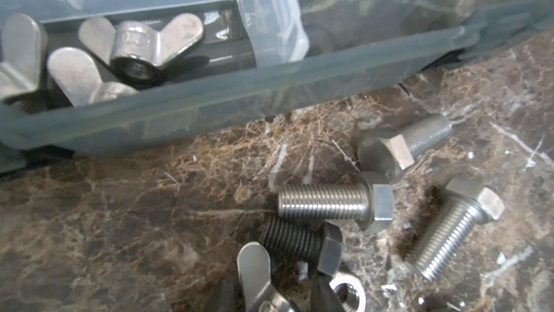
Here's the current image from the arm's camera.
Straight-line range from the fingertips to the black screw at (296, 244): 2.1 centimetres.
Straight-line range from the fingertips to the hex nut at (348, 296): 4.1 centimetres.
Straight-line range from the fingertips to the wing nut at (266, 306): 0.6 centimetres.
